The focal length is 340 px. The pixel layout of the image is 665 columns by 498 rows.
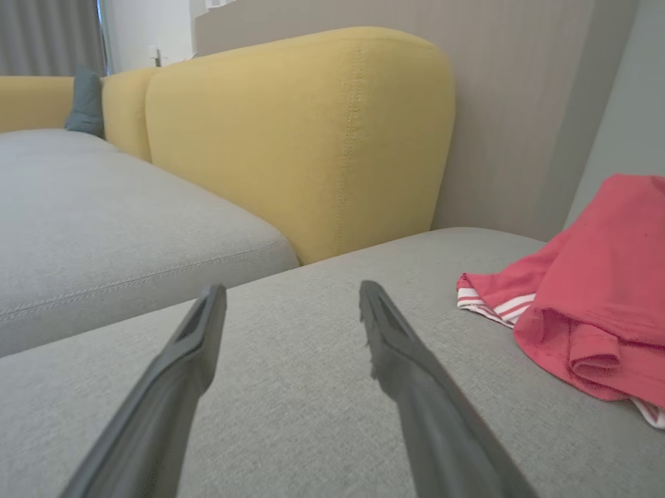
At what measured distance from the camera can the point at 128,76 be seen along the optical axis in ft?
4.715

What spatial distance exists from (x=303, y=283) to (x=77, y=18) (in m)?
3.657

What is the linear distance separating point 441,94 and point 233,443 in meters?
0.662

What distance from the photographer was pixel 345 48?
543mm

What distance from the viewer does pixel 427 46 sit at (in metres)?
0.628

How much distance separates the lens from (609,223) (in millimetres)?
310

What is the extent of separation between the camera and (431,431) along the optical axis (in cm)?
6.5

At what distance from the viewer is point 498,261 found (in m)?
0.460

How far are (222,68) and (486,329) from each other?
0.812 metres

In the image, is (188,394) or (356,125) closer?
(188,394)

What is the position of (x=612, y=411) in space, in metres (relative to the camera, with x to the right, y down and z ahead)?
(0.182, 0.107, 0.230)

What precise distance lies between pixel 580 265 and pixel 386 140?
36.5cm

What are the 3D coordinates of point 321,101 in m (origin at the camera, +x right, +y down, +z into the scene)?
(-0.019, -0.241, 0.561)

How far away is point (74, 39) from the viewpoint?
2.623 metres

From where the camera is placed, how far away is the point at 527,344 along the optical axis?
280mm

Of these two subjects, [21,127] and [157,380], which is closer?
[157,380]

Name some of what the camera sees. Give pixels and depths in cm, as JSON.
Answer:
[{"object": "garment", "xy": [629, 297], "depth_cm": 26.6}]

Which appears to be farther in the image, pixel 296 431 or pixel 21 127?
pixel 21 127
